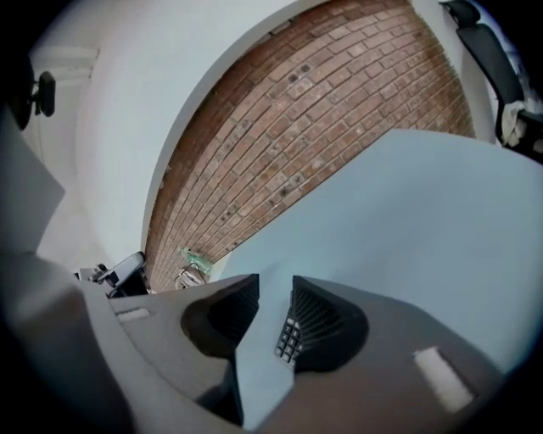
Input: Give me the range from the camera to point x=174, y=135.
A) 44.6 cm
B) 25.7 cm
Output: A
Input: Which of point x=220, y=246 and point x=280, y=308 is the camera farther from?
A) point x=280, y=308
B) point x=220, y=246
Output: B
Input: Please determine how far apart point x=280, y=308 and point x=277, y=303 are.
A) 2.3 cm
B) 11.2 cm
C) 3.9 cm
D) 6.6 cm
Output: A
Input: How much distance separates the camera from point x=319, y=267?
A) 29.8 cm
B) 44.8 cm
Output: A
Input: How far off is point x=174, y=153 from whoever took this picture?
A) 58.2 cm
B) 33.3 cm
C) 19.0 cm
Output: A
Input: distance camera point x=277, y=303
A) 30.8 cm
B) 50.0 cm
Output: A
